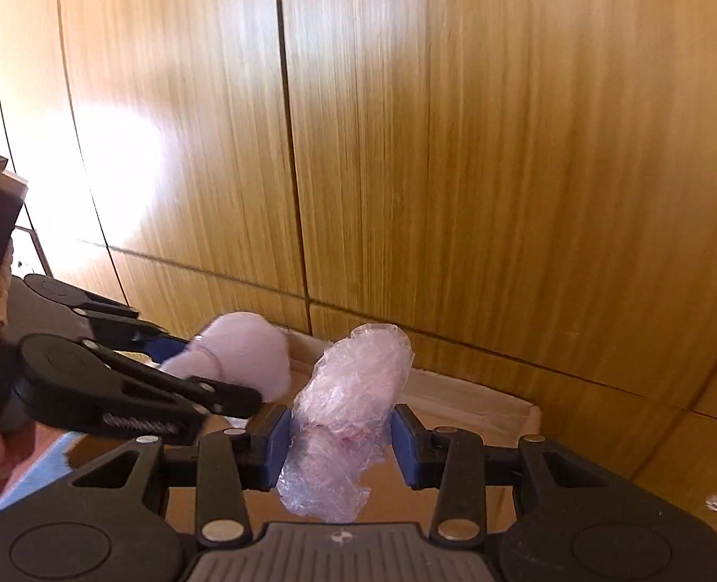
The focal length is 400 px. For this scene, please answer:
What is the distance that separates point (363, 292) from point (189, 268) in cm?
20.5

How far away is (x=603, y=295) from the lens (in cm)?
25.2

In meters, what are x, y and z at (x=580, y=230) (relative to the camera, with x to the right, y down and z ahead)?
(0.150, -0.043, 0.238)

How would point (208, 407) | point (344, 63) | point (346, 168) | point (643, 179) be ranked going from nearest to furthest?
point (208, 407) → point (643, 179) → point (344, 63) → point (346, 168)

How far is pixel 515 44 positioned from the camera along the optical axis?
0.20m

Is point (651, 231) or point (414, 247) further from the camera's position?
point (414, 247)

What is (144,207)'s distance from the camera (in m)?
0.39

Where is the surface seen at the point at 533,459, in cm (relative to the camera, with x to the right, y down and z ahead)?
(3.9, 3.6, 7.6)

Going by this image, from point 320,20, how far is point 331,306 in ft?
0.79

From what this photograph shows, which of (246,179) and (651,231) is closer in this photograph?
(651,231)

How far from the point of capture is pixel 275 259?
355 mm

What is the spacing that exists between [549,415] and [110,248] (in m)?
0.54

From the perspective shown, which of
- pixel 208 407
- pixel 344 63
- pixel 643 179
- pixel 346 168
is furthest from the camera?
pixel 346 168

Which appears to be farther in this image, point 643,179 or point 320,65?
point 320,65

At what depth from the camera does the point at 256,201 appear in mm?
329

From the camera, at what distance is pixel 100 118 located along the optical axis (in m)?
0.34

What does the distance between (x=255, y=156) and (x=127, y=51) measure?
185 mm

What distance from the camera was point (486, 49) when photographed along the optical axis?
0.671 feet

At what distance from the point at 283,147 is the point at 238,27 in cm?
10.7

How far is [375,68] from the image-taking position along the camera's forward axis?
0.24 meters

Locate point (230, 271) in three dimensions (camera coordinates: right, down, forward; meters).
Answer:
(-0.128, -0.020, 0.386)

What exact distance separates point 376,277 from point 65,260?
52.1 cm

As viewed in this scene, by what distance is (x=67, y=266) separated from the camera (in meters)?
0.52
